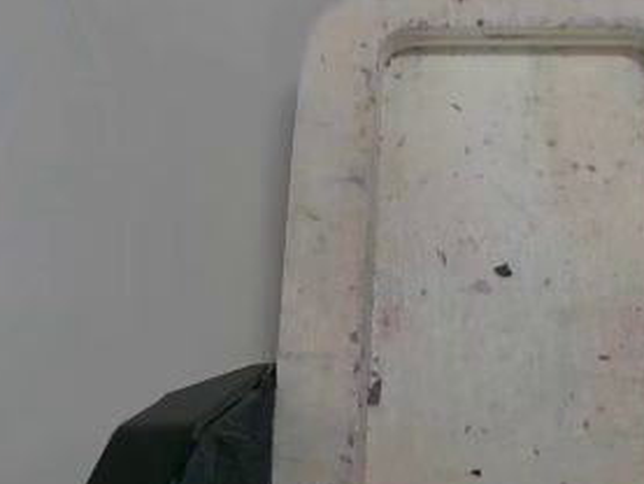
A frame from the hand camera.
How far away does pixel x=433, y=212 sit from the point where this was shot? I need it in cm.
Roughly 10.4 cm
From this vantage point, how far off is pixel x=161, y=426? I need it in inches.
Roughly 3.2 in
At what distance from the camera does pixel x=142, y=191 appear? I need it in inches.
Roughly 4.4 in
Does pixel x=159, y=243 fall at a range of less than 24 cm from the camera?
Yes
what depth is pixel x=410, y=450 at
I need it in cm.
Roughly 9.4 cm
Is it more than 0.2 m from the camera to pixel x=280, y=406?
No
